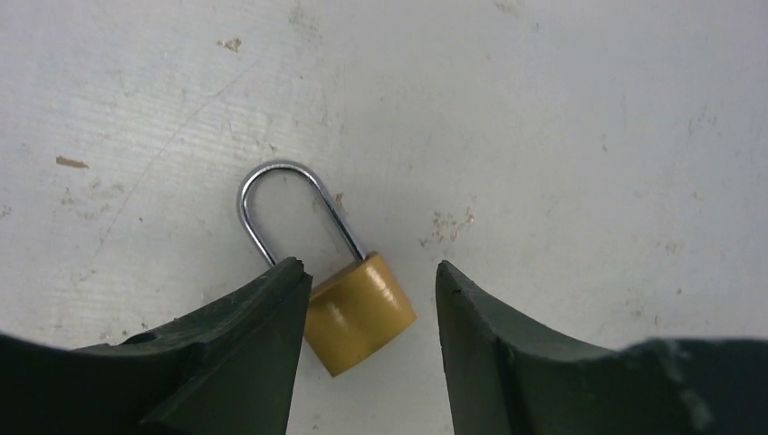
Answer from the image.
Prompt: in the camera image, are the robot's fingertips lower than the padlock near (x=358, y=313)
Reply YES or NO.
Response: NO.

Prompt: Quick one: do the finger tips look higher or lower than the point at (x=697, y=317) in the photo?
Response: Higher.

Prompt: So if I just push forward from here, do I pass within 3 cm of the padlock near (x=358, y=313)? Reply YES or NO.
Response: NO.

